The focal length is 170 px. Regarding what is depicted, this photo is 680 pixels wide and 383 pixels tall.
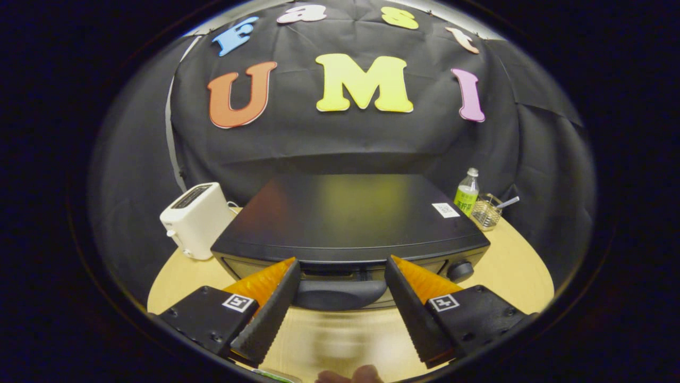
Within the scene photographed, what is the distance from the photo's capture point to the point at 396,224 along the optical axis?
18.1cm

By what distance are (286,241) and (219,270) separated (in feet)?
1.02

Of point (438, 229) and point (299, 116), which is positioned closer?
point (438, 229)

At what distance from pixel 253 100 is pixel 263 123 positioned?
0.13m

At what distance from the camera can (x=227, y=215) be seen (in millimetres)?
416

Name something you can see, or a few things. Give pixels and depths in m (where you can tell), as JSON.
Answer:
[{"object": "toaster oven", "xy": [348, 223], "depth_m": 0.187}, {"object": "pale wooden counter", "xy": [510, 266]}]

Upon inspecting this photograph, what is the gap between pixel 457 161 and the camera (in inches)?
24.62

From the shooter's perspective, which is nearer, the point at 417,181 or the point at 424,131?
the point at 417,181

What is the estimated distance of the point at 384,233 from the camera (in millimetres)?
169

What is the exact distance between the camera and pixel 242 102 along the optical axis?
47.8 cm

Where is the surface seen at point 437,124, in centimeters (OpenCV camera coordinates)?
(36.7, -31.4, 55.2)

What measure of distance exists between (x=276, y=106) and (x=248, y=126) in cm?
13.5

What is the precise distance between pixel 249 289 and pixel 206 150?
0.77 m

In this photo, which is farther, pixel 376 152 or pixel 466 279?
pixel 376 152

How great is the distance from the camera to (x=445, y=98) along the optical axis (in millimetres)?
493

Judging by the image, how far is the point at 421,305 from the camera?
2.64 inches

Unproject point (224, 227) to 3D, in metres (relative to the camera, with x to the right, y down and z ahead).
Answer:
(-0.347, 0.112, 0.393)

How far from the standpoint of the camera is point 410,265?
4.68 inches
